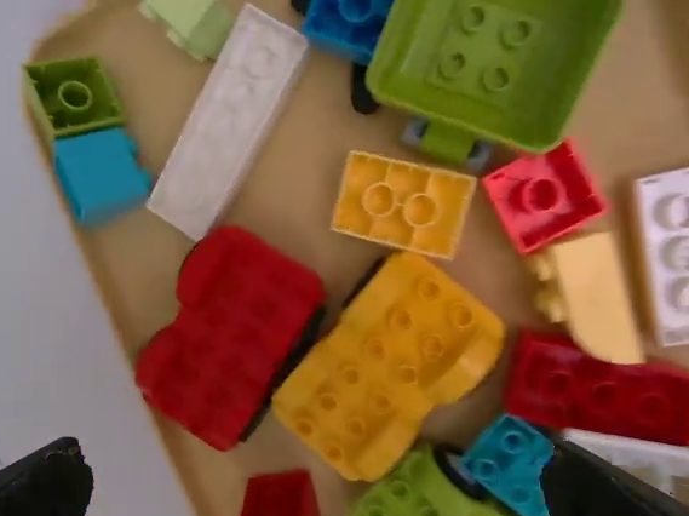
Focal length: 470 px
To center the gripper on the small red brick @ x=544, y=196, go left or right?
Right.
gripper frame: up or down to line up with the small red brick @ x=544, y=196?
Up.
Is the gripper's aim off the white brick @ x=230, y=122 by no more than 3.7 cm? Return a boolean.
False
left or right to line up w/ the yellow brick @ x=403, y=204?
Right.
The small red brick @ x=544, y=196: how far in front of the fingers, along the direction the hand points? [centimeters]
10.3 cm.
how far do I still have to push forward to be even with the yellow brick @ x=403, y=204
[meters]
0.109 m.
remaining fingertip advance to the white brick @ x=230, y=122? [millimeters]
143 mm.
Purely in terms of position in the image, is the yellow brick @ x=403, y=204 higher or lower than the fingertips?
Higher.
